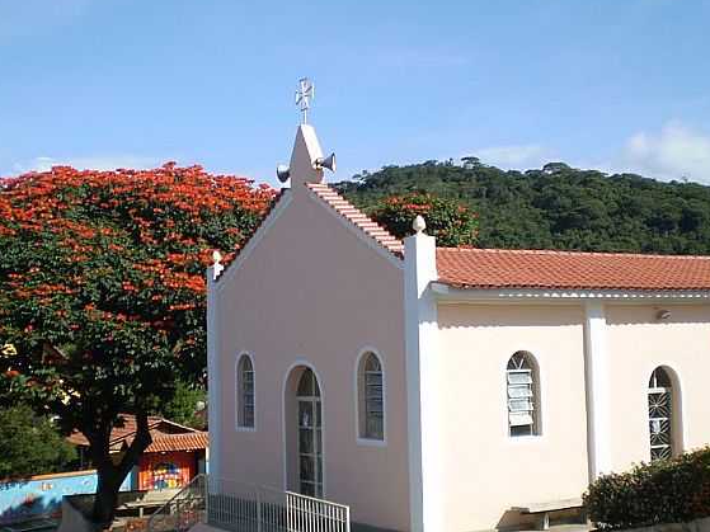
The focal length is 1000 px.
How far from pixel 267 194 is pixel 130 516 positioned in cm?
1103

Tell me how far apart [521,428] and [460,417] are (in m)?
1.30

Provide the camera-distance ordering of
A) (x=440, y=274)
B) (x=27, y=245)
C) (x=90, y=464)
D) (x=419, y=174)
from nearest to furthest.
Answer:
(x=440, y=274) < (x=27, y=245) < (x=90, y=464) < (x=419, y=174)

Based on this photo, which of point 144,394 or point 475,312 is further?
point 144,394

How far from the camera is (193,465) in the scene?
120 feet

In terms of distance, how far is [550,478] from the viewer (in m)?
15.7

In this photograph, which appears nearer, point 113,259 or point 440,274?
point 440,274

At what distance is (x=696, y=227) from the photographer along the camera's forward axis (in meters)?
41.5

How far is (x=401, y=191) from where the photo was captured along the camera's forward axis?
5345 cm

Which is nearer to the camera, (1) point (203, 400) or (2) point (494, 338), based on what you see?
(2) point (494, 338)

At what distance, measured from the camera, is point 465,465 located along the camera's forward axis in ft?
49.0

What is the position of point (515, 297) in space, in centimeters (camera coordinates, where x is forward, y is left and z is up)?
(1519, -241, -48)

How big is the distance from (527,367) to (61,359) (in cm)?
1061

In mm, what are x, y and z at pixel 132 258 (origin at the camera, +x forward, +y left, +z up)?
(21713, 4825, 166)

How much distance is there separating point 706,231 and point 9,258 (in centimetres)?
2930

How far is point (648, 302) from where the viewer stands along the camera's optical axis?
55.4ft

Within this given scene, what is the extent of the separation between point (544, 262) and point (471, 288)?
3.52 metres

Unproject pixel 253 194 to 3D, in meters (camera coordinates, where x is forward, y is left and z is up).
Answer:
(23.94, 2.43, 1.70)

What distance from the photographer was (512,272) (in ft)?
52.9

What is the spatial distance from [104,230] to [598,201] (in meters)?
29.5

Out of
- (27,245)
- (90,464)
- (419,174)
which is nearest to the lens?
(27,245)

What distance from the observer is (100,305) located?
69.9 ft

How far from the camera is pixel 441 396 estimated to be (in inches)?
580
